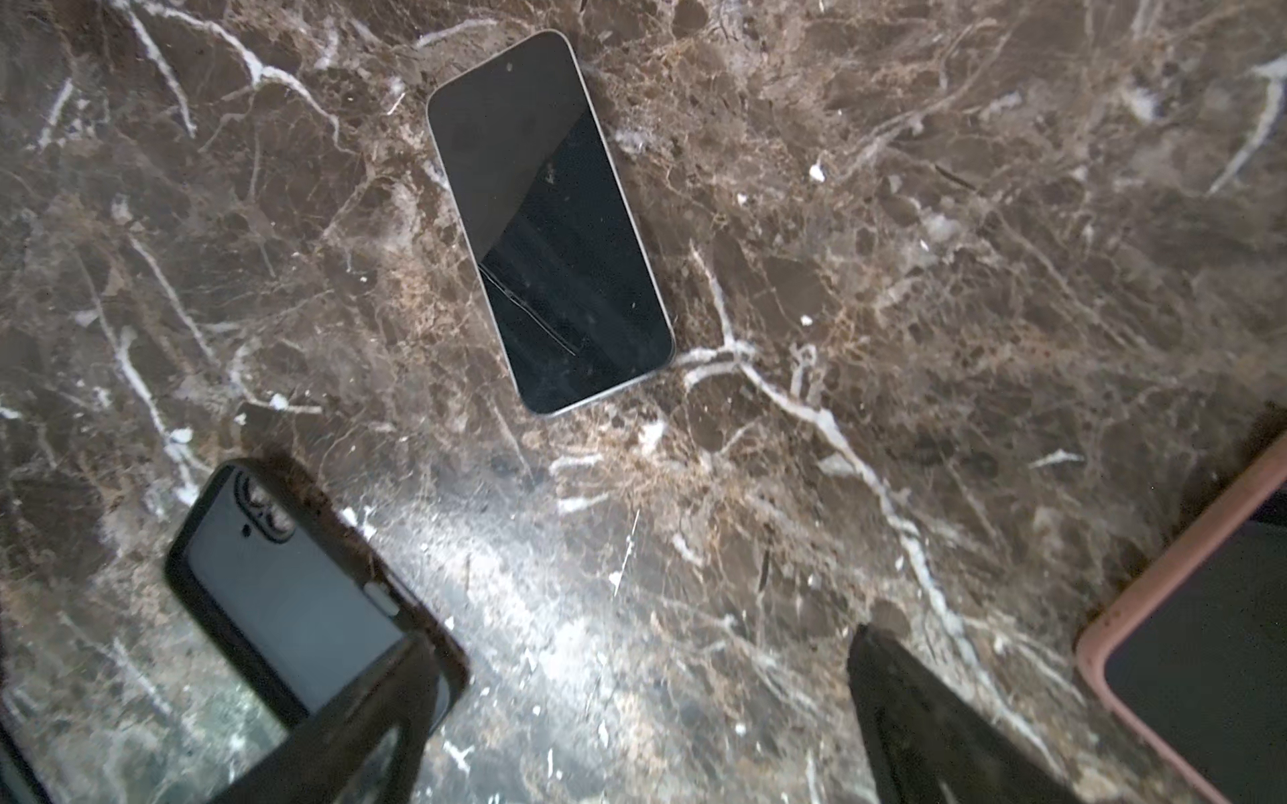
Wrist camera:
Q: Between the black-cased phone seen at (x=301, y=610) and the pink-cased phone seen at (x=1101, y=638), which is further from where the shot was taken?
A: I'd go with the black-cased phone.
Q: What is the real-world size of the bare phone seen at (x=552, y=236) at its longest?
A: Around 14.6 cm, longest side.
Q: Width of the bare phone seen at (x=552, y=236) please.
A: It's about 7.0 cm across.
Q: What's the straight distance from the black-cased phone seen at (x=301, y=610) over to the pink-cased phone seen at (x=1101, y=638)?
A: About 32.3 cm.
